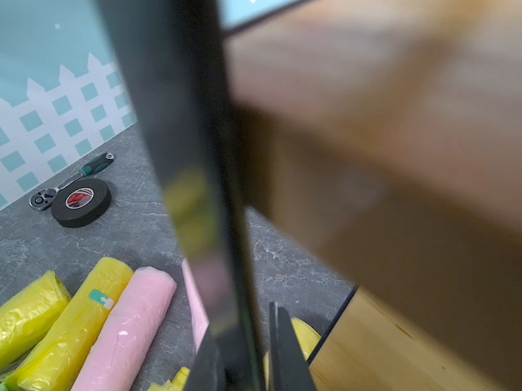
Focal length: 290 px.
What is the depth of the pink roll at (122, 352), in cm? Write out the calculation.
Physical size ≈ 5.2 cm
Endpoints: (97, 340), (142, 362)
Size in pixels = √((142 - 97)² + (362 - 340)²) = 50 px
Depth = focal length · physical size / size in pixels = 290 · 5.2 / 50 = 30.2 cm
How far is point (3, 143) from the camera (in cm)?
51.7
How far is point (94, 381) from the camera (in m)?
0.277
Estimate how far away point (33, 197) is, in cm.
48.3
